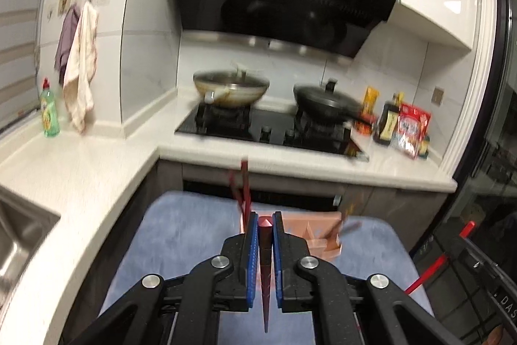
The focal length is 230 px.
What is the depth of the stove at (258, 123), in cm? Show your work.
Real size ≈ 71.0 cm
Edges: (189, 113), (350, 138)
Apparent size = √((350 − 189)² + (138 − 113)²) = 163 px
Distance = focal length × real size / apparent size = 230 × 71.0 / 163 = 100.2 cm
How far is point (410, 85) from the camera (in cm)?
116.5
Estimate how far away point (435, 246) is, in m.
1.198
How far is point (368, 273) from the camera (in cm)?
44.4
